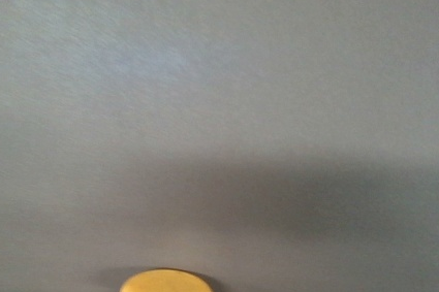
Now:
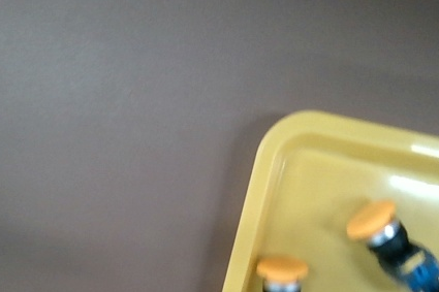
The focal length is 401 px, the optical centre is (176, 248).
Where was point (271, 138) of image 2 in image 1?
out of view
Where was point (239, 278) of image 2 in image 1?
out of view
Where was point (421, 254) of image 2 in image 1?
out of view
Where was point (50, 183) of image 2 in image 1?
[410, 88]
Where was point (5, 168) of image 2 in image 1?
[305, 73]
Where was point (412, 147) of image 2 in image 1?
out of view
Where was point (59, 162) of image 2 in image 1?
[438, 34]
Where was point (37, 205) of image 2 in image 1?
[378, 145]
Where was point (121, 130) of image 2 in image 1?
out of view
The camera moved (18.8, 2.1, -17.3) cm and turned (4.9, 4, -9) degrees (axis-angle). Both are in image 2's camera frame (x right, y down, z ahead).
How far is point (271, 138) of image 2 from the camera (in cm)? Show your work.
Match in image 1: out of view, so can't triangulate
Depth ≈ 28.0 cm
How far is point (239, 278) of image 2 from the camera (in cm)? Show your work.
Match in image 1: out of view, so can't triangulate
Depth ≈ 30.5 cm
